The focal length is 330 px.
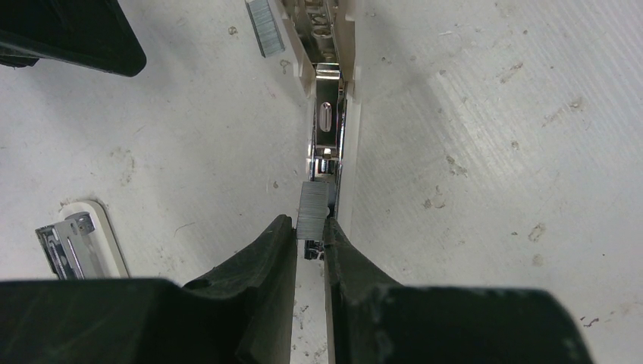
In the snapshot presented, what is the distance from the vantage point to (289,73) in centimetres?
19.2

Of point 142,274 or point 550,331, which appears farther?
point 142,274

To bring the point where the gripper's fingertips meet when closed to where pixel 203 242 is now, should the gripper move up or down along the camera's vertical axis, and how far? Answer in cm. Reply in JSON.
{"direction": "down", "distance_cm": 2.0}

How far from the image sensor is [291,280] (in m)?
0.12

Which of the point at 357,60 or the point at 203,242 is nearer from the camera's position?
the point at 357,60

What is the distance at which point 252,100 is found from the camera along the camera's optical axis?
19.7cm

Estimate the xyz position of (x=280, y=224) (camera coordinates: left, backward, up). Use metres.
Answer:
(0.015, -0.127, -0.015)

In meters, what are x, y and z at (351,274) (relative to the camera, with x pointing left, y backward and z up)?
(-0.008, -0.082, -0.022)

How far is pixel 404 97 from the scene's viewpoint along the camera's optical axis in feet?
0.61

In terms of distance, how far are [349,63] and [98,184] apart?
0.19 metres

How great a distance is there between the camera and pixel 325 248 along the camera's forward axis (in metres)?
0.10

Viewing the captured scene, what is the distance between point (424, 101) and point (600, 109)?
9.2 centimetres

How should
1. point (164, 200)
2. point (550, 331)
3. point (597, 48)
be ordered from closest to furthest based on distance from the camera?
1. point (550, 331)
2. point (597, 48)
3. point (164, 200)

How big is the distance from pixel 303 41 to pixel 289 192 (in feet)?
0.32

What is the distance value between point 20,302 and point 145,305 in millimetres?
13

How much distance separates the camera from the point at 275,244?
10.4 cm

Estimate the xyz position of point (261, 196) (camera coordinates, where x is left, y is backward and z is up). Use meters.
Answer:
(0.036, -0.204, -0.006)

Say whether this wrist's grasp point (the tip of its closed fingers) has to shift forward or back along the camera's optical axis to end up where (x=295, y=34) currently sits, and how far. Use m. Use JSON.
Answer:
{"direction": "back", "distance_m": 0.029}

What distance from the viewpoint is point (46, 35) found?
4.33 inches

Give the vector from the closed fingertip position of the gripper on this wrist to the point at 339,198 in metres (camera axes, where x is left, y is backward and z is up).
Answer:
(-0.017, -0.044, 0.010)

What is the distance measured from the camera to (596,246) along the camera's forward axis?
182 millimetres

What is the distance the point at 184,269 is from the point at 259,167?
8.8 cm

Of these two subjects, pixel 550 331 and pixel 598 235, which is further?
pixel 598 235

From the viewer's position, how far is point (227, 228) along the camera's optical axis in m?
0.21

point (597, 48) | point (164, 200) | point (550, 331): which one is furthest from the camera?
point (164, 200)

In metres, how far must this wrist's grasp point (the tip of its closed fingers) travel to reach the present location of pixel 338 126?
0.05

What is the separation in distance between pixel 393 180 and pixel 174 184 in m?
0.14
